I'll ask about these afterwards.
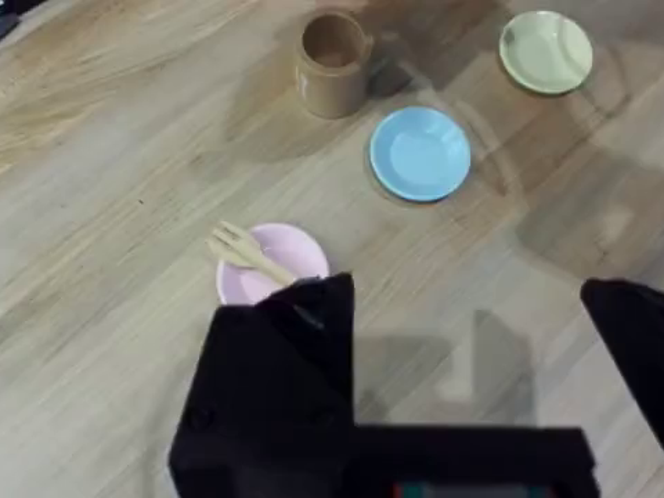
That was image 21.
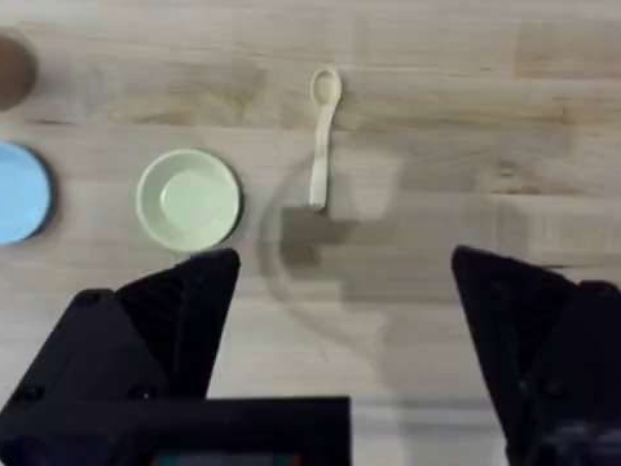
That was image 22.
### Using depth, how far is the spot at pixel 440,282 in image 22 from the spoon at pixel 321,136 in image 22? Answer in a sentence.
Measured in 3D, the distance from the spot at pixel 440,282 in image 22 to the spoon at pixel 321,136 in image 22 is 15.1 cm.

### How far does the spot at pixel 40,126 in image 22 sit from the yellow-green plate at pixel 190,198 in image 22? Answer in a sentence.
From the yellow-green plate at pixel 190,198 in image 22 to the spot at pixel 40,126 in image 22 it is 13.1 cm.

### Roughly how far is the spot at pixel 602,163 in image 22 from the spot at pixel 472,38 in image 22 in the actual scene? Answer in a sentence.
The distance from the spot at pixel 602,163 in image 22 to the spot at pixel 472,38 in image 22 is 14.3 cm.

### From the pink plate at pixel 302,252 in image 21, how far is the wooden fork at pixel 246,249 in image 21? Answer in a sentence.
Taking depth into account, the pink plate at pixel 302,252 in image 21 and the wooden fork at pixel 246,249 in image 21 are 4.0 cm apart.

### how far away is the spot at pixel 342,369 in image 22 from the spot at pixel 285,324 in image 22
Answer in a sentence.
The straight-line distance between the spot at pixel 285,324 in image 22 and the spot at pixel 342,369 in image 22 is 6.0 cm.

